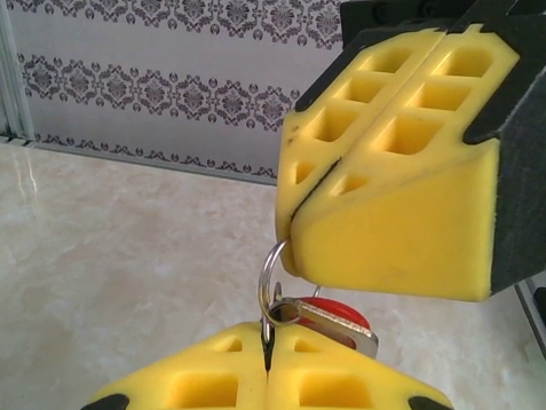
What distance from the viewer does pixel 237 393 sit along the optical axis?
0.069m

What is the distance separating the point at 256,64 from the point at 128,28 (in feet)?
0.612

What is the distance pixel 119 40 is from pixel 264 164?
0.279 metres

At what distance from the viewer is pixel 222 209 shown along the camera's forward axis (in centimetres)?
56.8

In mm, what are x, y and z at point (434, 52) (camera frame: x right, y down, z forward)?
(36, -34, 100)

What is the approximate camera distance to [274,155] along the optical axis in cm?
69.6

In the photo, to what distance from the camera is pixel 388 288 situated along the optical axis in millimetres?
89

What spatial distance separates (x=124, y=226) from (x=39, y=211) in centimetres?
10.6

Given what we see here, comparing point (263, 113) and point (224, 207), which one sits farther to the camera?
point (263, 113)

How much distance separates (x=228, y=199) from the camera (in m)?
0.585

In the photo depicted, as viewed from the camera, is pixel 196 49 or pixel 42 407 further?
pixel 196 49

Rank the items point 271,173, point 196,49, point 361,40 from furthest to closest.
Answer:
point 271,173 > point 196,49 > point 361,40

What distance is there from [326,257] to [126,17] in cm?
62.0

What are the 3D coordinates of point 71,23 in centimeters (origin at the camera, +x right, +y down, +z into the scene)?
(-28.6, -25.7, 61.8)

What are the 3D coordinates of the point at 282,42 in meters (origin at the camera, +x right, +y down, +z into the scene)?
(0.012, -0.217, 0.595)

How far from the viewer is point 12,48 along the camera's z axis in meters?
0.646

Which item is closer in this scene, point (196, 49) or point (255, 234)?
point (255, 234)

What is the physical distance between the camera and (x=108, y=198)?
0.561m

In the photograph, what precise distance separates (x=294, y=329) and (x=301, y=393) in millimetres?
17

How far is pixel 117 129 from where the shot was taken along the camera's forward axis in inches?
27.91

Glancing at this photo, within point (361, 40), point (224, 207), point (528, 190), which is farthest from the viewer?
point (224, 207)

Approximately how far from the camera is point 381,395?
0.066 meters

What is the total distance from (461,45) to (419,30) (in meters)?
0.017
